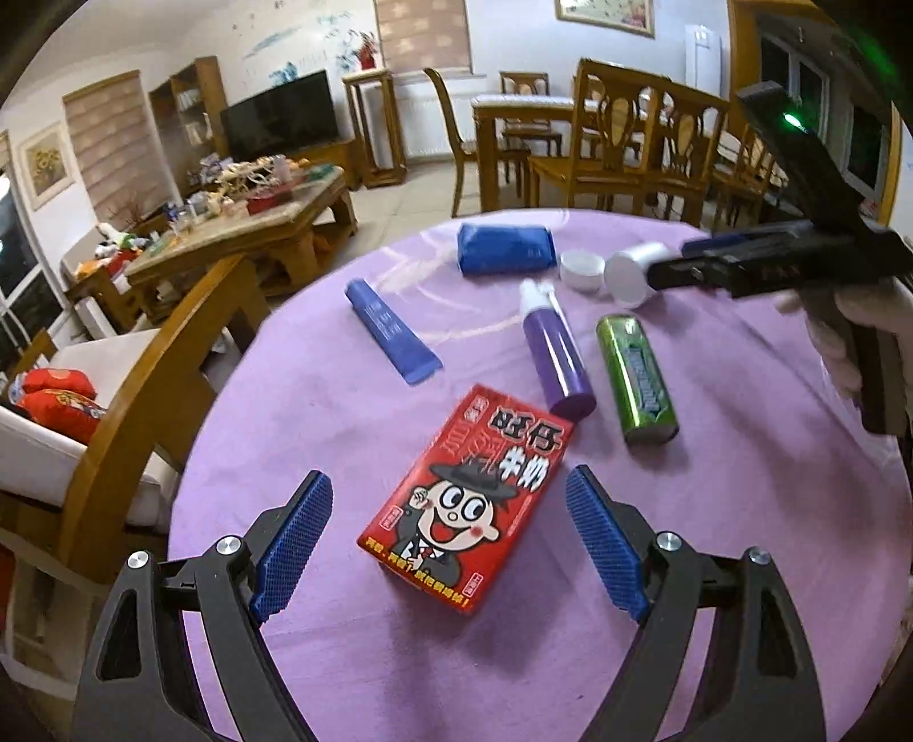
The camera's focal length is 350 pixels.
[request] Is the purple-clothed bench at (343, 657) or is the purple spray bottle at (554, 360) the farther one from the camera?
[A] the purple spray bottle
[B] the purple-clothed bench
[reply] [A] the purple spray bottle
[request] distance camera the red carton at (468, 503)
[A] 8cm
[B] 12cm
[C] 5cm
[reply] [B] 12cm
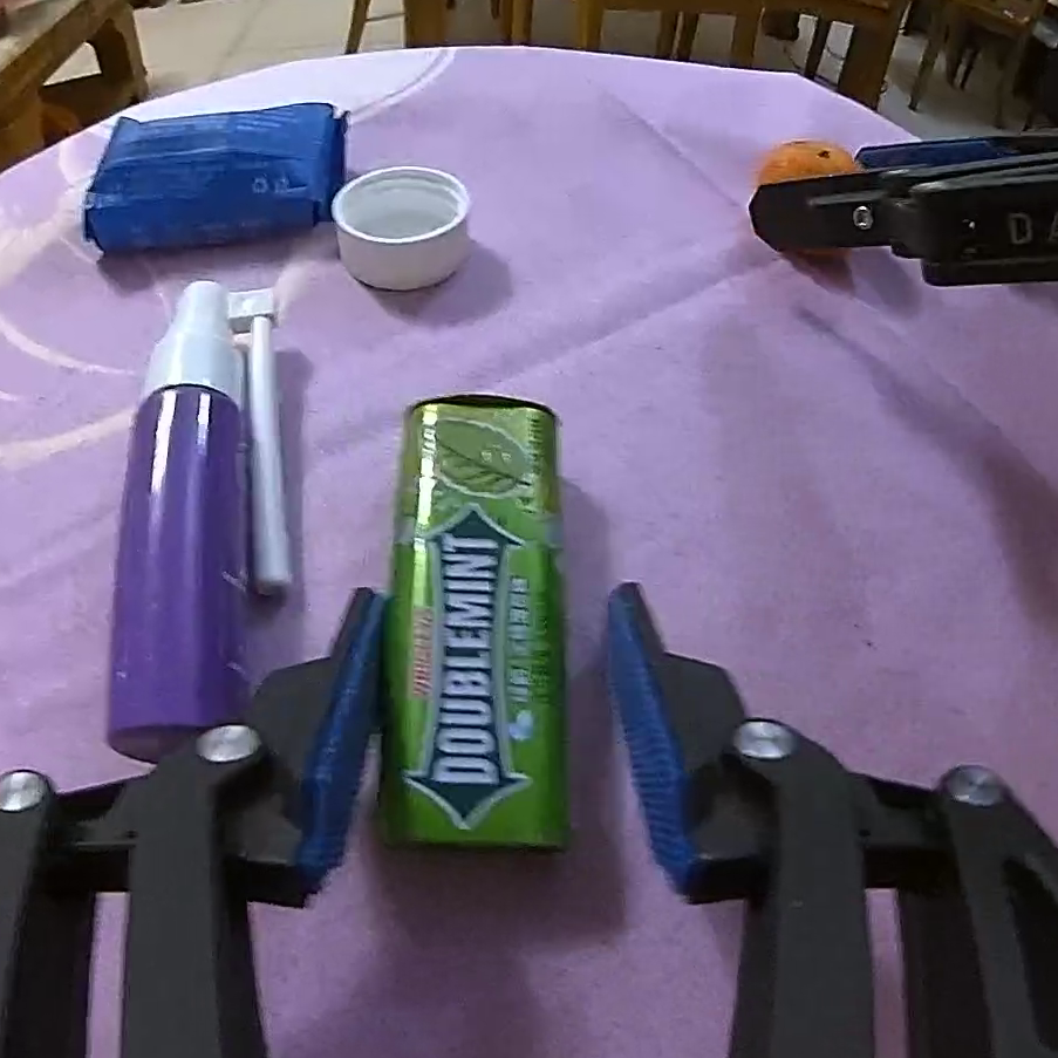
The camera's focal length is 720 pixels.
[request] Is the blue packet at (216, 189) or is the green Doublemint gum box at (476, 621) the farther one from the camera?
[A] the blue packet
[B] the green Doublemint gum box
[reply] [A] the blue packet
[request] distance camera the purple tablecloth at (809, 469)
[A] 16cm
[B] 5cm
[C] 7cm
[D] 11cm
[reply] [A] 16cm
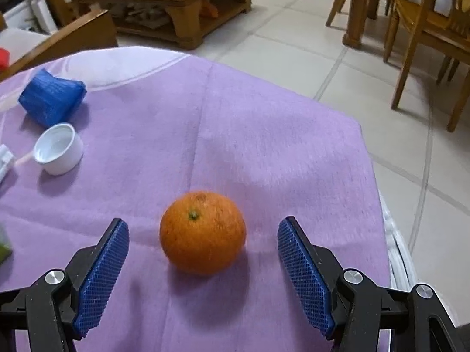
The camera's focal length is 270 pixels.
[request] distance camera the orange at (202, 231)
[A] 11cm
[B] 18cm
[reply] [A] 11cm
